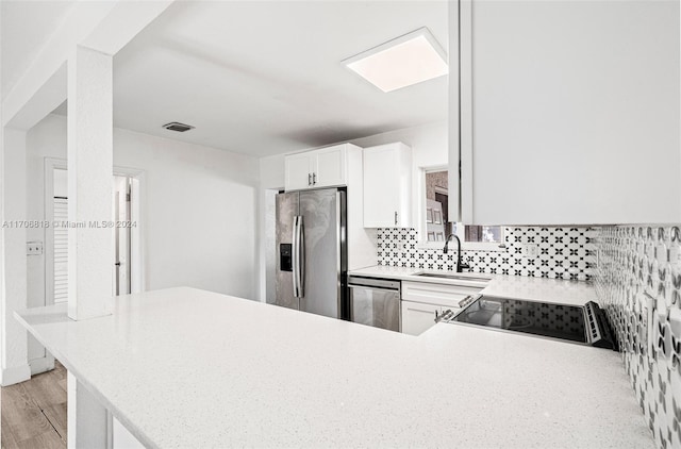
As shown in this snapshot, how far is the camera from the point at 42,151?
3066mm

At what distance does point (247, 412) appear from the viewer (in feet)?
2.31

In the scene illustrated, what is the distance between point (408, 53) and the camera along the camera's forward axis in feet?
6.73

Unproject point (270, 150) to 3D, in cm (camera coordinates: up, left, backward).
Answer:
(98, 92, -454)

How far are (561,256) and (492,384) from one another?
2.36m

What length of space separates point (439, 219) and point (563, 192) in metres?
3.31

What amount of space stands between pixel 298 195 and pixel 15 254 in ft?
7.95

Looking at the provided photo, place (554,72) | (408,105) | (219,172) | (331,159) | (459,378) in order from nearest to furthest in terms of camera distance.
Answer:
1. (554,72)
2. (459,378)
3. (408,105)
4. (331,159)
5. (219,172)

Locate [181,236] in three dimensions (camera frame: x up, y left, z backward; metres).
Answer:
(-0.15, 1.89, -4.06)

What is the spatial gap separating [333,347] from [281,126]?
2.85 metres

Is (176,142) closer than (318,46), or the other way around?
(318,46)

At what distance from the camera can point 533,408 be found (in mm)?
722

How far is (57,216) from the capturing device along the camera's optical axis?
4.79 meters

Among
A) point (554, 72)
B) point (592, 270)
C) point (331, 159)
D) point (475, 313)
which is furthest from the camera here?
point (331, 159)

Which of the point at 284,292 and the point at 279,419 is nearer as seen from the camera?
the point at 279,419

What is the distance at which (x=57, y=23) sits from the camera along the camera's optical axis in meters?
1.68

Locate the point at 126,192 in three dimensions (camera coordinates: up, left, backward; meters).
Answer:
(0.37, 2.44, -3.89)

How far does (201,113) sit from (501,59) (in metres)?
3.09

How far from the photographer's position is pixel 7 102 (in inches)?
100

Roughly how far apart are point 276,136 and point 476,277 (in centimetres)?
256

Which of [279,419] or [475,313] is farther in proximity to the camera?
[475,313]

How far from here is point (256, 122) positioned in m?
3.38

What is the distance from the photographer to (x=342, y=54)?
2.07m
